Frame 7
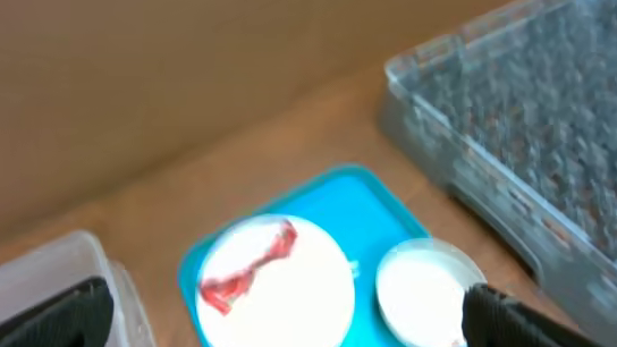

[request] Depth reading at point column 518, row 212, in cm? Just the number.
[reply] 44.5
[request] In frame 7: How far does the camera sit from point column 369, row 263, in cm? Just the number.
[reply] 48.2
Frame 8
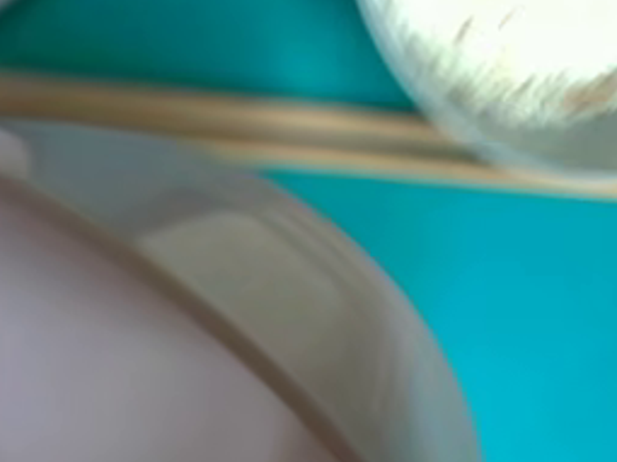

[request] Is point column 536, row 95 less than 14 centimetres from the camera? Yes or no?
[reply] No
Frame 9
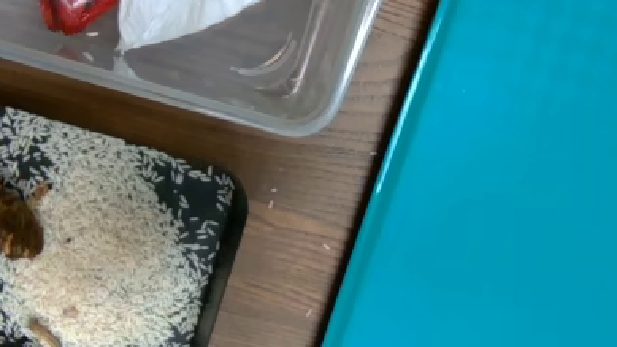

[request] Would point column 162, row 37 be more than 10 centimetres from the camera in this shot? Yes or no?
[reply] Yes
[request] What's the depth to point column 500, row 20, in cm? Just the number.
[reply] 32.1
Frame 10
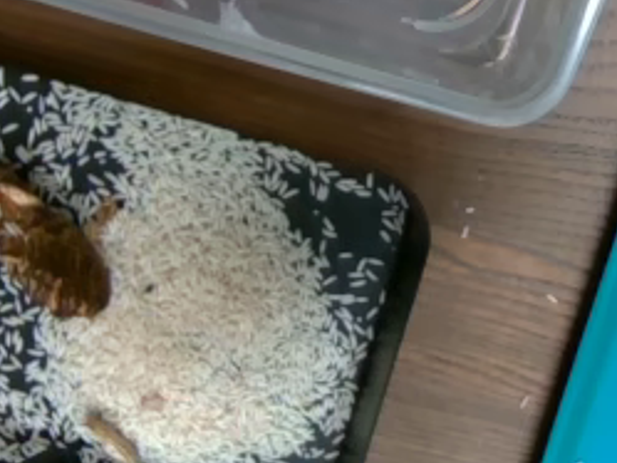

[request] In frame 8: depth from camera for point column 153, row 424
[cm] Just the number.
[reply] 15.7
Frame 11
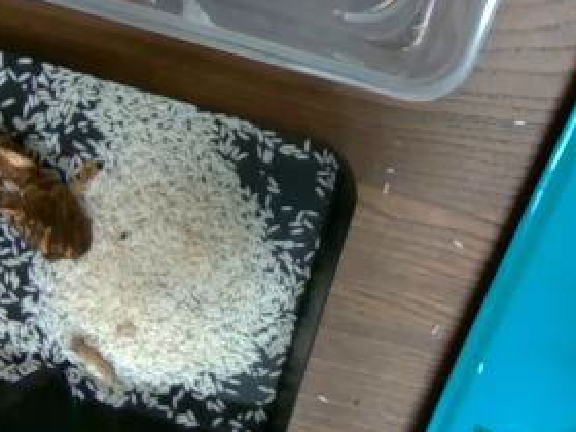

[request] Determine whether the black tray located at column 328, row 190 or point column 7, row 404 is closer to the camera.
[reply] point column 7, row 404
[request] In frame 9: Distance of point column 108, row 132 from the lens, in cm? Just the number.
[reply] 31.4
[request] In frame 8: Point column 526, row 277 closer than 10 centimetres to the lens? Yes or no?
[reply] No
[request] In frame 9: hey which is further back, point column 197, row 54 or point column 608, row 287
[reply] point column 608, row 287
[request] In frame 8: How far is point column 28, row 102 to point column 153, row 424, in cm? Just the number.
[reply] 8.7
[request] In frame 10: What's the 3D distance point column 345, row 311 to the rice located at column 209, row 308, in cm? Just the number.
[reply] 5.6
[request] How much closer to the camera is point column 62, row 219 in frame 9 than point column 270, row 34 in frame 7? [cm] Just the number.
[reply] 20.7
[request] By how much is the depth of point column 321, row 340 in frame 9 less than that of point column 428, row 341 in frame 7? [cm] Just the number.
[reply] 5.6
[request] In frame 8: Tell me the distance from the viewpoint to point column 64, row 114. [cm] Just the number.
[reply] 20.4
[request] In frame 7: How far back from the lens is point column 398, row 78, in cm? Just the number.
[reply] 55.0
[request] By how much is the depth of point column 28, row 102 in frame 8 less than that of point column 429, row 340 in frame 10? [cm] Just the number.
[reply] 13.7
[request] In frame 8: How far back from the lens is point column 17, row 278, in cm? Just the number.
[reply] 15.1
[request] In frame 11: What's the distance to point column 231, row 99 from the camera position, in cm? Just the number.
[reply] 32.7
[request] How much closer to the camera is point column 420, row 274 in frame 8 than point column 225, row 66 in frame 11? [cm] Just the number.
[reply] 9.6
